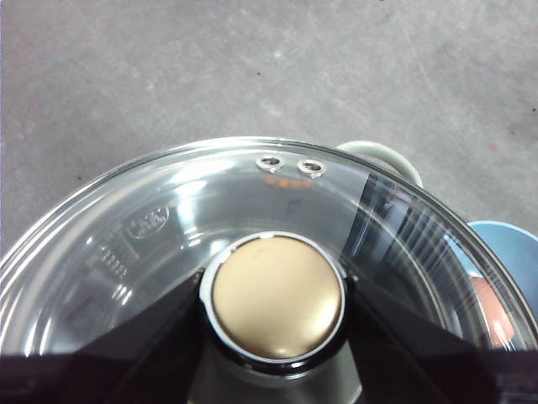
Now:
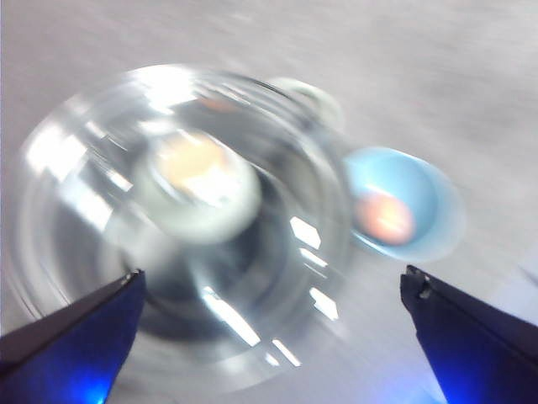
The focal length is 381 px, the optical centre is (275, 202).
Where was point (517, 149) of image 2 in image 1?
out of view
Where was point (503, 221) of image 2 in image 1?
out of view
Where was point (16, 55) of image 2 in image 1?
[32, 115]
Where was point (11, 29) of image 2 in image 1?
[28, 84]
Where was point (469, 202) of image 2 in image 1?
out of view
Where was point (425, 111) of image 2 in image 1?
[521, 162]
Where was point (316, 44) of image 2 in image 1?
[377, 85]
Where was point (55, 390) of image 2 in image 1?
on the gripper
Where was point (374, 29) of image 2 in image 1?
[445, 63]
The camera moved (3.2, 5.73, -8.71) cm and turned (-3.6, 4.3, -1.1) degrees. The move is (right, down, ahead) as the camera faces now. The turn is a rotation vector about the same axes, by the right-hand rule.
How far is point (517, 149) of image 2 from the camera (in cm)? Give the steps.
Match in image 1: out of view, so can't triangulate
Estimated depth ≈ 50.8 cm
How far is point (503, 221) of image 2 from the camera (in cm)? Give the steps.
Match in image 1: out of view, so can't triangulate
Estimated depth ≈ 46.0 cm
